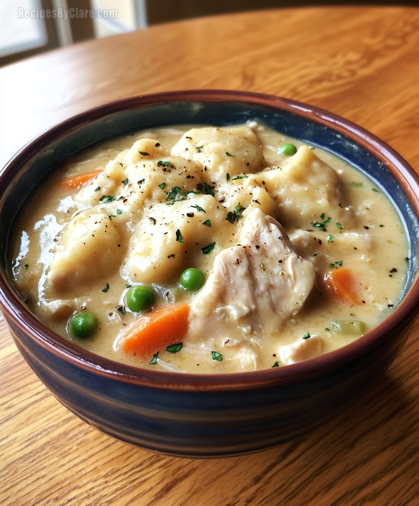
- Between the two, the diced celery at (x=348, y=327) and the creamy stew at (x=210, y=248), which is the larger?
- the creamy stew
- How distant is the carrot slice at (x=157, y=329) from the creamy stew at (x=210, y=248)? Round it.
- approx. 4 cm
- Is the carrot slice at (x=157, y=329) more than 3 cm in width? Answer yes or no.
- no
